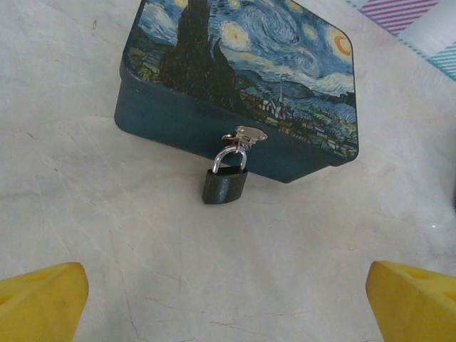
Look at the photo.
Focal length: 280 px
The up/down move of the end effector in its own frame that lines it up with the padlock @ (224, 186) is 0.03 metres down.
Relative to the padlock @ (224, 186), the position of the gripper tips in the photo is lower.
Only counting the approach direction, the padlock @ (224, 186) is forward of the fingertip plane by 0.11 metres.
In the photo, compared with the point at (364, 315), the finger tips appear higher.
